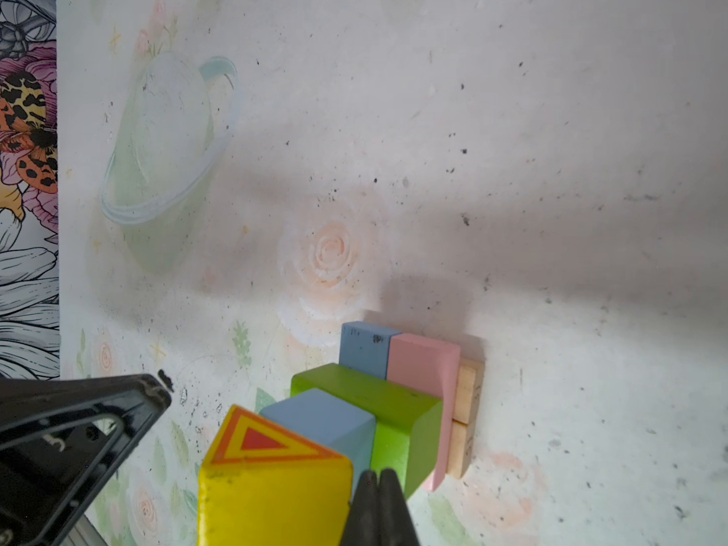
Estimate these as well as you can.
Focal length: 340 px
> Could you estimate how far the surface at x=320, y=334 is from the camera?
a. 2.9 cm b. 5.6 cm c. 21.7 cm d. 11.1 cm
c. 21.7 cm
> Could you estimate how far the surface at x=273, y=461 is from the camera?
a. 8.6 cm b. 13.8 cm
a. 8.6 cm
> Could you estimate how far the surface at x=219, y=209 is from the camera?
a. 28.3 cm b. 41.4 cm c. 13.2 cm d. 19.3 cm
a. 28.3 cm
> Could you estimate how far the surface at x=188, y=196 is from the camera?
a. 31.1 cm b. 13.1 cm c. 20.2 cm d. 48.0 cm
a. 31.1 cm
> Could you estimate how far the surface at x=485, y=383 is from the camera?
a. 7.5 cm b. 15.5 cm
b. 15.5 cm
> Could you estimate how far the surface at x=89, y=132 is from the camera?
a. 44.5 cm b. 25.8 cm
a. 44.5 cm
